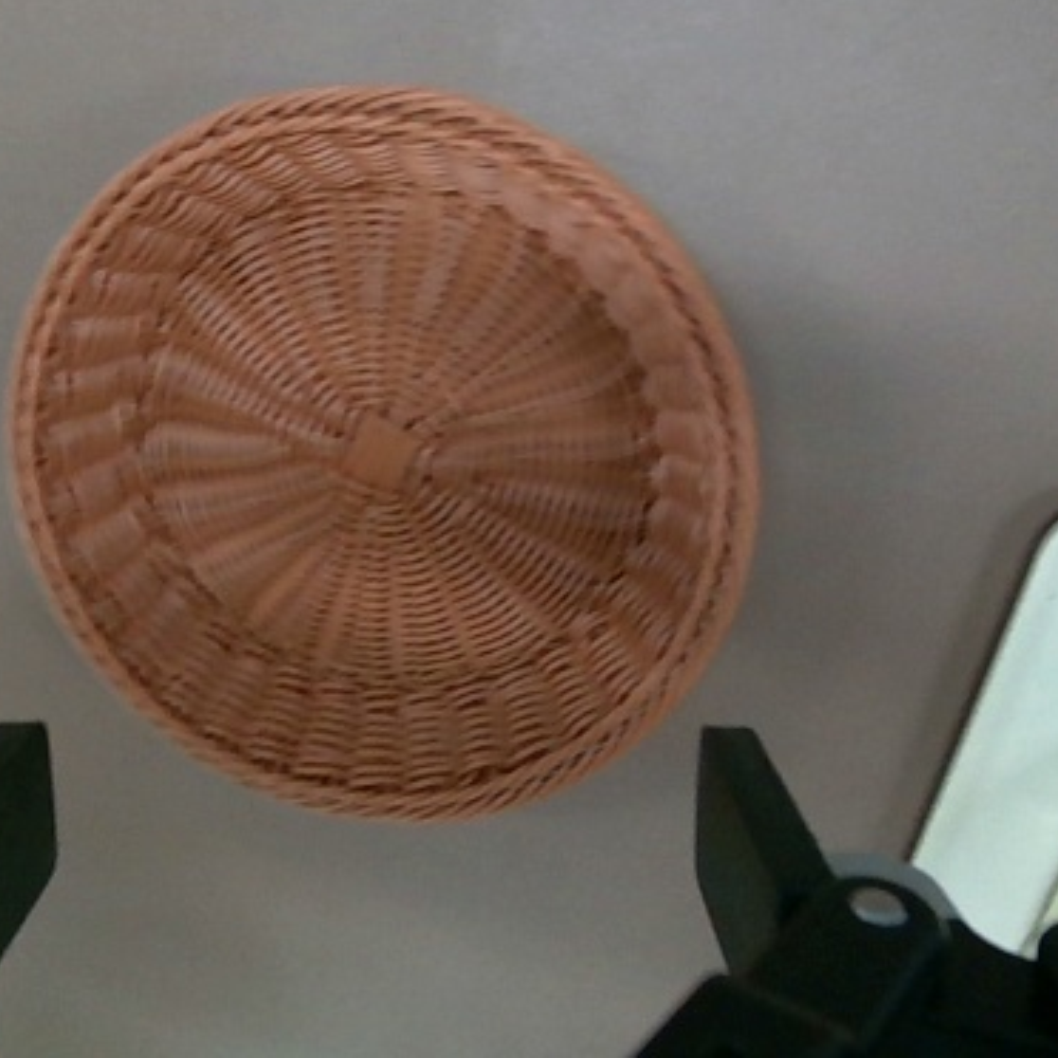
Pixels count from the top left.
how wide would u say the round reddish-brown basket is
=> 11.3in
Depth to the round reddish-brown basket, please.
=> 17.8in
